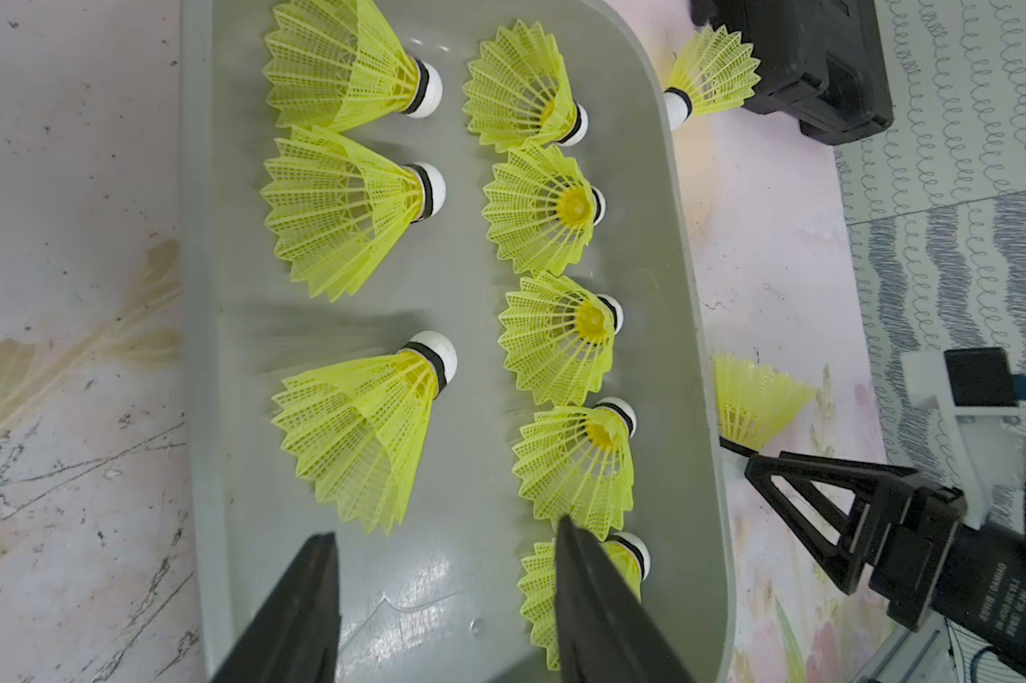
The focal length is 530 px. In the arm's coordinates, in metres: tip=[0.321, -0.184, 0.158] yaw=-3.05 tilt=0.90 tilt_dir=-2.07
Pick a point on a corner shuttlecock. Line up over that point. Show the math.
Corner shuttlecock: pixel (520, 108)
Going straight down, the gripper lands at: (245, 477)
Error right in the image ≈ 0.121 m
Error up in the image ≈ 0.171 m
Image right, in the arm's axes = (cos(yaw), sin(yaw)) = (cos(-3.05), sin(-3.05)) = (-0.996, -0.091)
Image up, in the arm's axes = (-sin(yaw), cos(yaw)) = (0.091, -0.996)
Move = error right × image right + error up × image up = 0.121 × (-0.996, -0.091) + 0.171 × (0.091, -0.996) = (-0.105, -0.181) m
Target = tip + move = (0.321, -0.184) + (-0.105, -0.181) = (0.216, -0.365) m
Length of the move = √((-0.105)² + (-0.181)²) = 0.209 m
Lined up before moving (within 0.02 m)? 0.209 ≥ 0.02, so no
